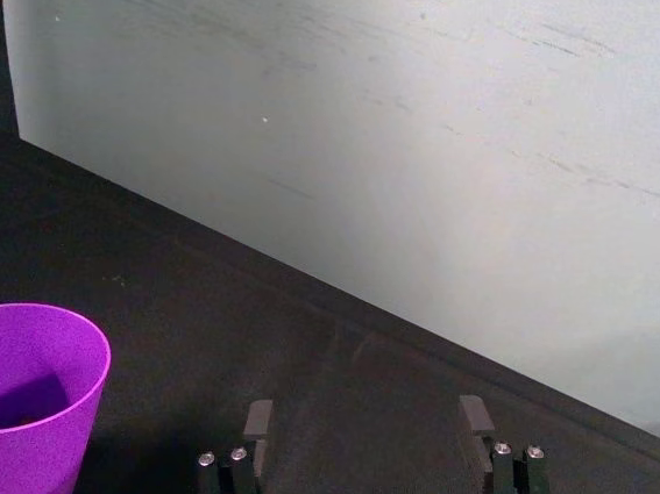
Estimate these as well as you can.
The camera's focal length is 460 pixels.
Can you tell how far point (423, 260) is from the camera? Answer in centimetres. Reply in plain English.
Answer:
The camera is separated from point (423, 260) by 70cm.
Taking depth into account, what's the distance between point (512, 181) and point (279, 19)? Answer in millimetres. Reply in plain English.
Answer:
distance from point (512, 181) to point (279, 19) is roughly 395mm
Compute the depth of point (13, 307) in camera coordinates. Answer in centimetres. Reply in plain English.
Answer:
From the lens, point (13, 307) is about 18cm away.
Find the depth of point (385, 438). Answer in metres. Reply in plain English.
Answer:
Relative to the camera, point (385, 438) sits at a depth of 0.29m.
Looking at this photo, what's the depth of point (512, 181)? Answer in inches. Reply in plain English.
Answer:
The camera is separated from point (512, 181) by 24in.
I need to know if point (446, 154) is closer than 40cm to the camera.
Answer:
No.
